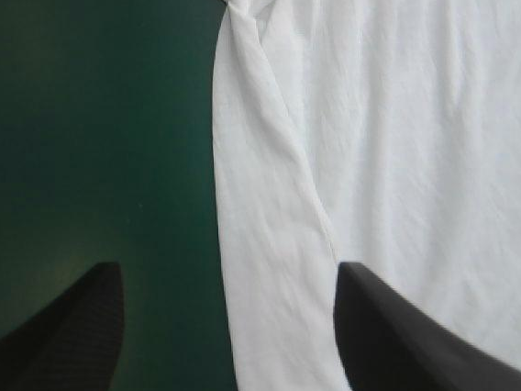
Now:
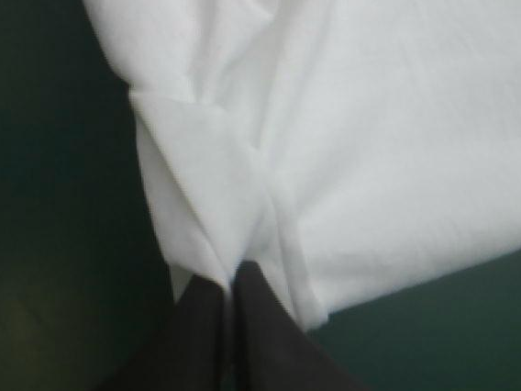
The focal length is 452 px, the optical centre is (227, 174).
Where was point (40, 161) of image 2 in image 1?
[190, 114]
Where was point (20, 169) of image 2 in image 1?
[178, 119]
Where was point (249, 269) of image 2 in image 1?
on the gripper
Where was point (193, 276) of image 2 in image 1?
on the gripper
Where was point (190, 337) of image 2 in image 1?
on the gripper
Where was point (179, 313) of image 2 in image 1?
on the gripper
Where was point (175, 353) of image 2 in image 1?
on the gripper
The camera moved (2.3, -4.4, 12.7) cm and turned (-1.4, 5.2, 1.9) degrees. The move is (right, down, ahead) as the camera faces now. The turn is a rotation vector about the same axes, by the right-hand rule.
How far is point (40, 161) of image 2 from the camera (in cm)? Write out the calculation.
In image 1: (190, 114)
Lens distortion: small
Without the rotation = (190, 114) rotated by (1.4, -5.2, -1.9) degrees = (146, 104)
Disparity in x = 146 - 40 = 106 px
Pixels from centre = 146 - 227 = -81 px
Depth = (focal length * move right - pixels from centre * move ahead) / disparity = (452 * 2.3 - (-81) * 12.7) / 106 = (1039.6 - (-1028.7)) / 106 = 2068.3 / 106 = 19.5 cm
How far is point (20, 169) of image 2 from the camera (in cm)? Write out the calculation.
In image 1: (178, 119)
Lens distortion: small
Without the rotation = (178, 119) rotated by (1.4, -5.2, -1.9) degrees = (134, 109)
Disparity in x = 134 - 20 = 114 px
Pixels from centre = 134 - 227 = -93 px
Depth = (focal length * move right - pixels from centre * move ahead) / disparity = (452 * 2.3 - (-93) * 12.7) / 114 = (1039.6 - (-1181.1)) / 114 = 2220.7 / 114 = 19.5 cm
